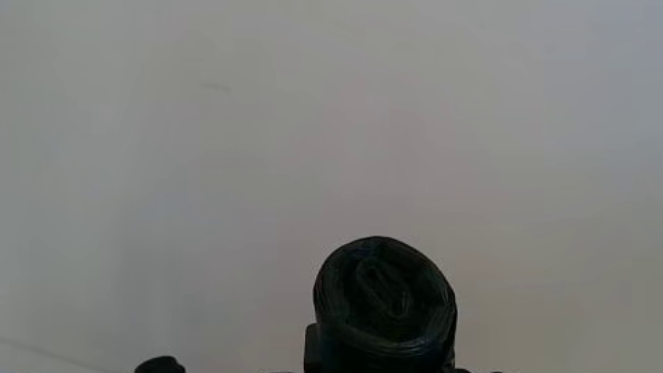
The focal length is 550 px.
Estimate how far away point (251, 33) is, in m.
0.486
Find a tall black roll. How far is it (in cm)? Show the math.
Location: (383, 300)
Endpoints: (322, 350), (454, 336)
Apparent size = sqrt((454 - 322)**2 + (350 - 336)**2) = 133 px
Real size ~ 3.4 cm
Distance = focal length * real size / apparent size = 550 * 3.4 / 133 = 14.1 cm
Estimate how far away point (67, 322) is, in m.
0.653
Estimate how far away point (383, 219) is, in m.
0.477
